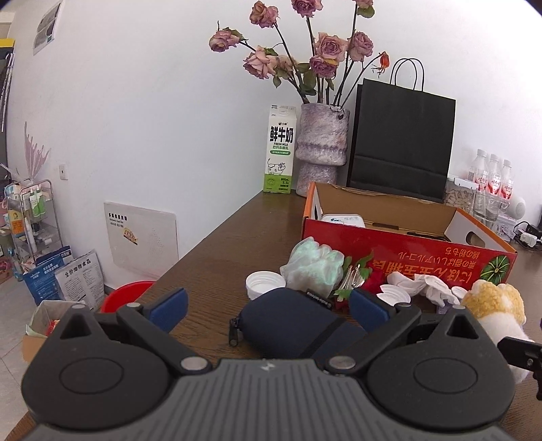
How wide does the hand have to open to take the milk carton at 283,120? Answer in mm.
69 millimetres.
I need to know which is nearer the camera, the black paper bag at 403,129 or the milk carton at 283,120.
The black paper bag.
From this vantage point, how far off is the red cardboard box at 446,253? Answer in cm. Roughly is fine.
25 centimetres.
